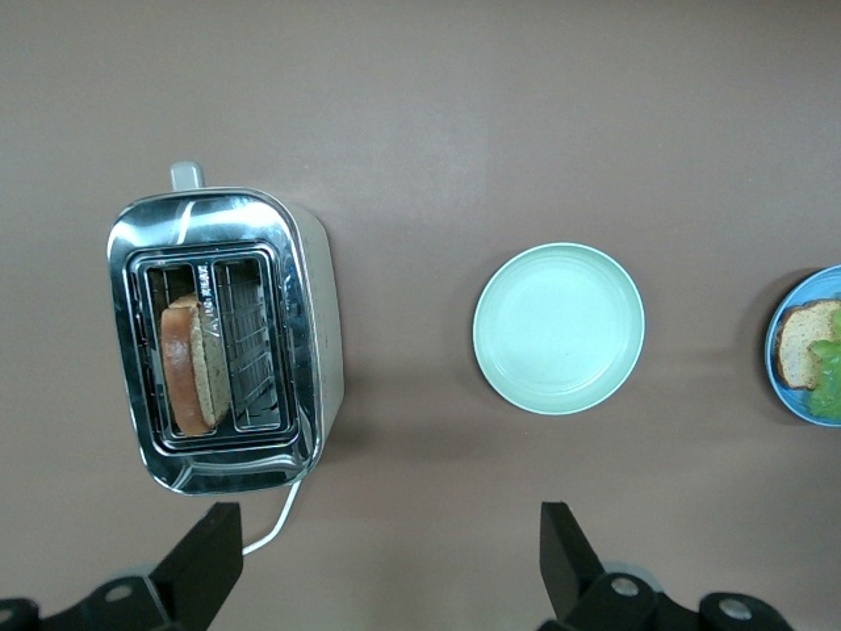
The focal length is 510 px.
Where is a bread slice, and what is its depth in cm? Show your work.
Position in the image: (191, 341)
Edges: (183, 297), (205, 433)
Apparent size = √((205 − 183)² + (433 − 297)²) = 138 px
Real size ≈ 10.6 cm
Depth = focal length × real size / apparent size = 510 × 10.6 / 138 = 39.2 cm
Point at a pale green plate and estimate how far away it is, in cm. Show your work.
Position in the image: (559, 322)
Edges: (473, 328), (643, 328)
Apparent size = 643 − 473 = 170 px
Real size ≈ 19.7 cm
Depth = focal length × real size / apparent size = 510 × 19.7 / 170 = 59.1 cm
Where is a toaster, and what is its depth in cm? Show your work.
Position in the image: (246, 253)
Edges: (211, 188), (248, 489)
Apparent size = √((248 − 211)² + (489 − 188)²) = 303 px
Real size ≈ 24.5 cm
Depth = focal length × real size / apparent size = 510 × 24.5 / 303 = 41.2 cm
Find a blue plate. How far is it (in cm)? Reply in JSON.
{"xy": [821, 285], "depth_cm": 59.6}
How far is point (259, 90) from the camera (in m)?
0.55
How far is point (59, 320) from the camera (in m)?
0.57
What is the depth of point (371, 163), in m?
0.56
